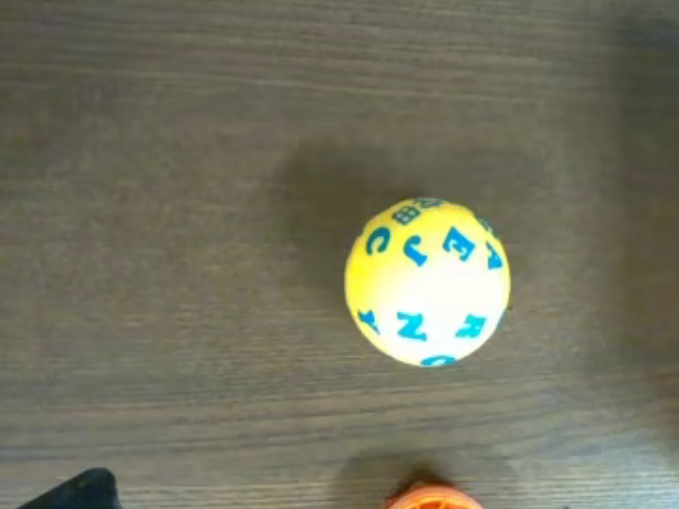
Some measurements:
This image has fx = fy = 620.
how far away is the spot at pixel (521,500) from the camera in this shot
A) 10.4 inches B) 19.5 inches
A)
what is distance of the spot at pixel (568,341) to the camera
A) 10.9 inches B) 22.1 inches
A)
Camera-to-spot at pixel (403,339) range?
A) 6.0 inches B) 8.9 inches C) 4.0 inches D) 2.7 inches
B)
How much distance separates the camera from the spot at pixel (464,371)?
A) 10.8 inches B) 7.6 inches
A)
